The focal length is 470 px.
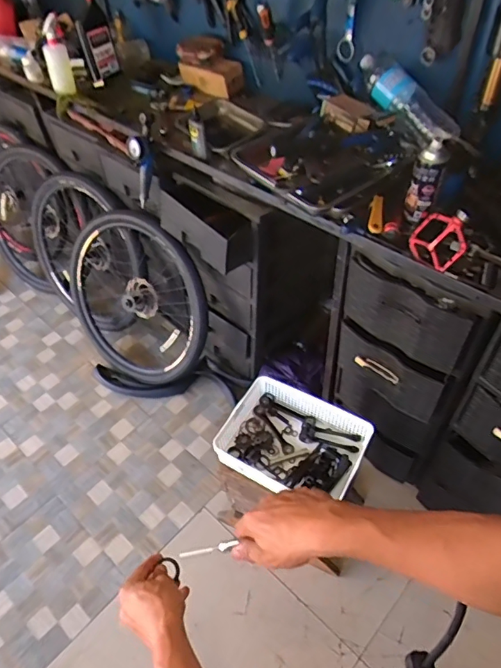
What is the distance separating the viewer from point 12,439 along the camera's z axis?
68.74 inches

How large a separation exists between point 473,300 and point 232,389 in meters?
1.071

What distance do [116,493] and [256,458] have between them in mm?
659

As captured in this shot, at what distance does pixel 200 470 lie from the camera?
161.1cm

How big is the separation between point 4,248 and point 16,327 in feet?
1.365

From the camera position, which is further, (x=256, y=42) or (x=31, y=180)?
(x=31, y=180)

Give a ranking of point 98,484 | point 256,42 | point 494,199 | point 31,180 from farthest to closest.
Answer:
point 31,180 > point 98,484 > point 256,42 > point 494,199

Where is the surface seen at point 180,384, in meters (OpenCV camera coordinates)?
(-0.275, 0.197, 1.858)

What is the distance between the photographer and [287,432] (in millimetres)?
1247

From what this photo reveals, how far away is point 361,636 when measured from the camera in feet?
4.184

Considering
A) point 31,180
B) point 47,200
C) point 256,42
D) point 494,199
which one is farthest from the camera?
point 31,180

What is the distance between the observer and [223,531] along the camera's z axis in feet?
4.863

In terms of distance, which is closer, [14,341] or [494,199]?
[494,199]

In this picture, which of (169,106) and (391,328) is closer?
(391,328)

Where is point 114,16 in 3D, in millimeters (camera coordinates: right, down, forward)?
(-510, -1189, 1776)

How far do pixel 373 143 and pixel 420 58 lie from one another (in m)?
0.298

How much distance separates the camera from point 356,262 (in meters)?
1.094

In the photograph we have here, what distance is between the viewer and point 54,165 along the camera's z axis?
197.9 centimetres

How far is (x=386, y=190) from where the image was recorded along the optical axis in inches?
45.22

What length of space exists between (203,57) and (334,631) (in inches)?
67.58

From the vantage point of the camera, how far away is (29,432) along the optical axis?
1754 mm

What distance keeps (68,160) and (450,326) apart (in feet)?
5.269

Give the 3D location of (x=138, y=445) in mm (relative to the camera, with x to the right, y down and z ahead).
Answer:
(-405, 402, 1716)
